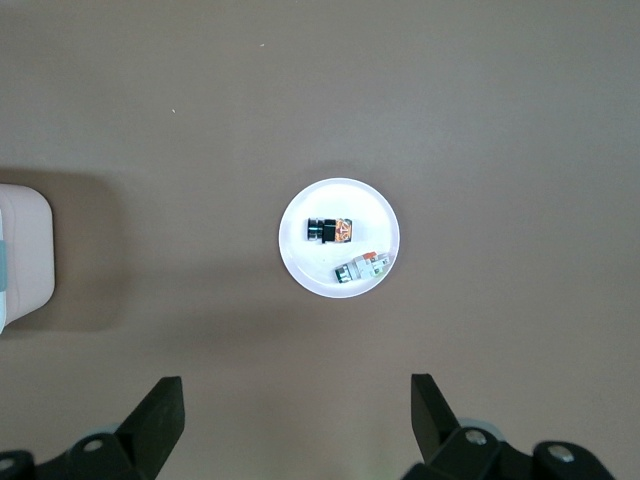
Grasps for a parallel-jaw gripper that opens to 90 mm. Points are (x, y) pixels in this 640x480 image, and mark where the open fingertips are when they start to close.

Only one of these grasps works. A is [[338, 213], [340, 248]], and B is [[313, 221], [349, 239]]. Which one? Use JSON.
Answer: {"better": "A", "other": "finger_hits_object"}

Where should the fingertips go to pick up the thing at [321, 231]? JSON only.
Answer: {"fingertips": [[329, 248], [331, 211]]}

